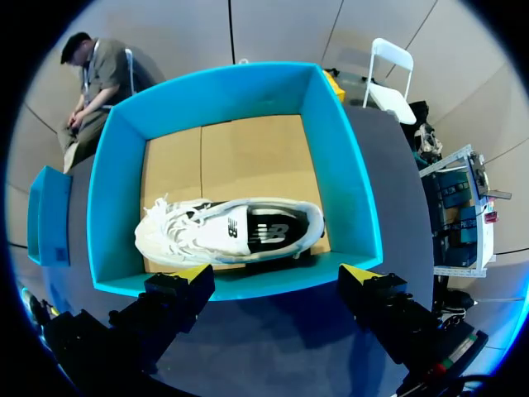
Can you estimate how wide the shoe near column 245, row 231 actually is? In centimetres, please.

6.8

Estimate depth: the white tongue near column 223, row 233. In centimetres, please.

18.1

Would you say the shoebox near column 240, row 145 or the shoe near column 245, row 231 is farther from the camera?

shoebox

